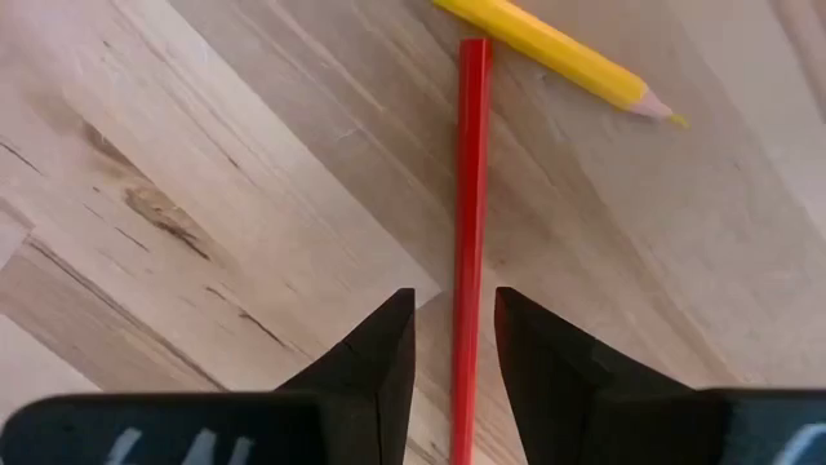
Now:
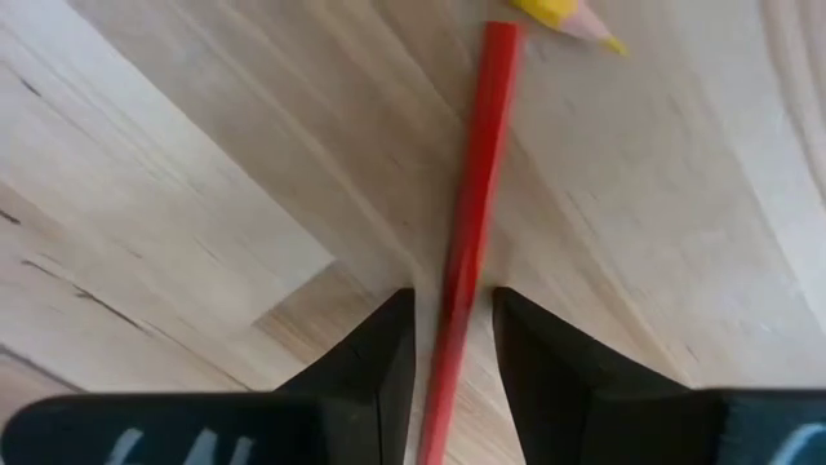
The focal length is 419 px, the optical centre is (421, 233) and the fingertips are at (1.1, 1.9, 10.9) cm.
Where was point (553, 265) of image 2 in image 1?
[629, 299]
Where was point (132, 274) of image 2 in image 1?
[281, 299]
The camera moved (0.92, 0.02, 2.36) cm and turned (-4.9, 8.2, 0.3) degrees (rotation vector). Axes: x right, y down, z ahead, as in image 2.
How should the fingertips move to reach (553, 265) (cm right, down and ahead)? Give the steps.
Match in image 1: (629, 299)
Lens distortion: small
Without the rotation = (629, 299) rotated by (4.9, -8.2, -0.3) degrees = (557, 259)
Shift in y = 259 - 265 = -6 px, too small to triangulate
Depth by eye ≈ 10.3 cm
Right of the camera = (x - centre x) * depth / focal length = (553 - 421) * 10.3 / 419 = 3.2 cm
Down from the camera = (y - centre y) * depth / focal length = (265 - 233) * 10.3 / 419 = 0.8 cm
From the fingertips = (right, down, depth) - fingertips = (3.2, 0.8, 10.3) - (1.1, 1.9, 10.9) = (2.1, -1.1, -0.6) cm
Between the fingers? maybe
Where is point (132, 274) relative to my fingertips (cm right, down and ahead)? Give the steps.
Match in image 1: (281, 299)
Lens distortion: small
Without the rotation = (281, 299) rotated by (4.9, -8.2, -0.3) degrees = (213, 266)
Shift in x = 213 - 132 = 81 px
Pixels from centre = 213 - 421 = -208 px
Depth = (focal length * move right - pixels from centre * move ahead) / shift = (419 * 0.92 - (-208) * 2.36) / 81 = (385.48 - (-490.88)) / 81 = 876.36 / 81 = 10.8 cm
Right of the camera = (x - centre x) * depth / focal length = (132 - 421) * 10.8 / 419 = -7.4 cm
Down from the camera = (y - centre y) * depth / focal length = (274 - 233) * 10.8 / 419 = 1.1 cm
From the fingertips = (right, down, depth) - fingertips = (-7.4, 1.1, 10.8) - (1.1, 1.9, 10.9) = (-8.5, -0.8, -0.1) cm
Between the fingers? no
